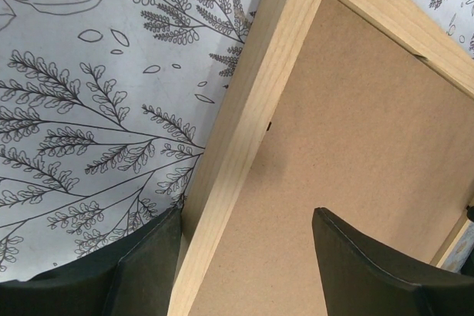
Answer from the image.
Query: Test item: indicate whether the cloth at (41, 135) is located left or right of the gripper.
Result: Hmm, left.
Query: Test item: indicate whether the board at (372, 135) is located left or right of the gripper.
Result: Hmm, right.
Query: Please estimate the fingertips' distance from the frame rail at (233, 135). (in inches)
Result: About 1.4 in.
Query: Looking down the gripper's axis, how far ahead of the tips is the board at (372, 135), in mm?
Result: The board at (372, 135) is 60 mm ahead.
